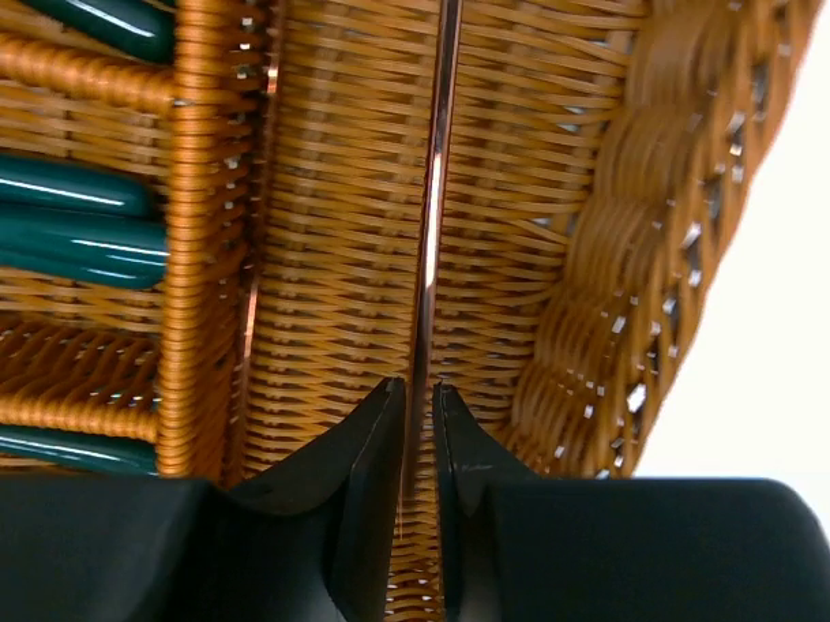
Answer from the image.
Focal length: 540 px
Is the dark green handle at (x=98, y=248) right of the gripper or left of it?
Left.
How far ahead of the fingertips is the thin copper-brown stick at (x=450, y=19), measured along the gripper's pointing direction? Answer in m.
0.084 m.
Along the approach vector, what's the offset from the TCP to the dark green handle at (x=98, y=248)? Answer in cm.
3.2 cm.
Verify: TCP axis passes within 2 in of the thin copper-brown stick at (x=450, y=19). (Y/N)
N.
